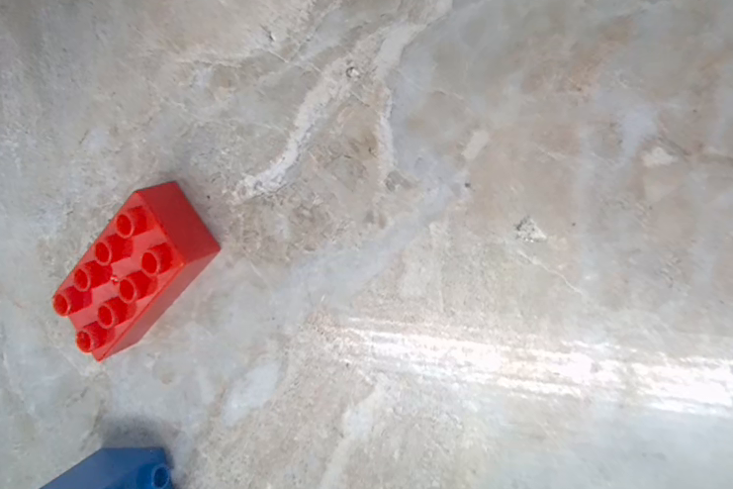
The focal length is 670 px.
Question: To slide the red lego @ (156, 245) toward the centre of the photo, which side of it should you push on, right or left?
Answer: left

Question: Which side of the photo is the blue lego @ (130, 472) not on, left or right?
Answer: right

